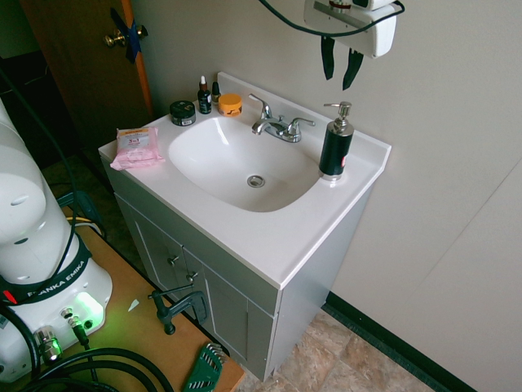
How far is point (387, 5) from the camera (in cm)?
49.6
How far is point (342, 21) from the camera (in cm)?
57.0
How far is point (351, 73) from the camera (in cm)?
62.3
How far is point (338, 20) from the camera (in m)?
0.58
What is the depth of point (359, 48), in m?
0.57
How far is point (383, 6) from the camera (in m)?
0.49
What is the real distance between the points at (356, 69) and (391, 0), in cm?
14.2
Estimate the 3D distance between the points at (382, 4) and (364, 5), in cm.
2.5
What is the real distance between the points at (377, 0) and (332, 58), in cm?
18.8
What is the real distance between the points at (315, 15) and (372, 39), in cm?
14.7
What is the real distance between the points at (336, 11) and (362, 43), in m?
0.08
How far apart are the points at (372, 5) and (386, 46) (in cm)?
7.6
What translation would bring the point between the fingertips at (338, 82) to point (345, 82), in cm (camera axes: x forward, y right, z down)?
-3.5, 0.6, 1.3
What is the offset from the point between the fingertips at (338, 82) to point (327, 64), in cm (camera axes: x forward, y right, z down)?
-1.3, -2.5, -3.3
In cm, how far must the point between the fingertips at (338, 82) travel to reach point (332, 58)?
4.9
